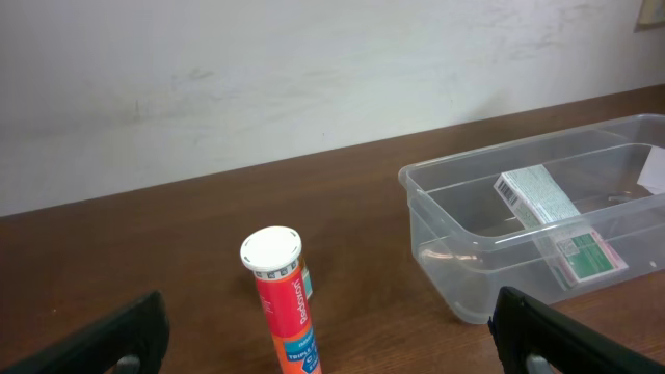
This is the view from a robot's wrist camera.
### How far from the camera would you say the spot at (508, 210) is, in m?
0.386

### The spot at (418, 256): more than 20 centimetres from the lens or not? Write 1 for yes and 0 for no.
1

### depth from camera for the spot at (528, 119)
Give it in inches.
26.4

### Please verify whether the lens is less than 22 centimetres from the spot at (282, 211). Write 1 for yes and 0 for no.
0

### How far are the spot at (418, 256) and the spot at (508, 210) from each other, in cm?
12.6

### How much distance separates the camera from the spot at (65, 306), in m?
0.358

